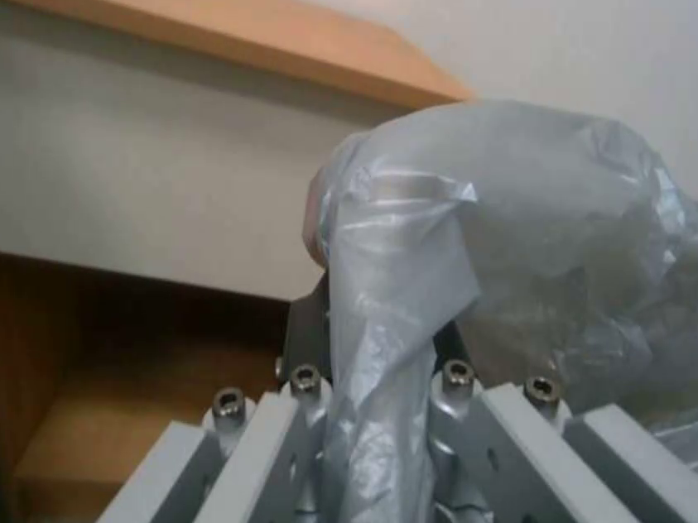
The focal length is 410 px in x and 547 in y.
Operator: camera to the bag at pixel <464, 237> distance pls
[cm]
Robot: 13.0 centimetres
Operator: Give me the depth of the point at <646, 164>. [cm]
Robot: 14.3 centimetres
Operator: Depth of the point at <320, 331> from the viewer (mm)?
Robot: 118 millimetres
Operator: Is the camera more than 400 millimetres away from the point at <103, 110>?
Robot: no
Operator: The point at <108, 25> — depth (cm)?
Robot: 25.2 centimetres
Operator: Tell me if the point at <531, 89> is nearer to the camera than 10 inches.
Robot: no
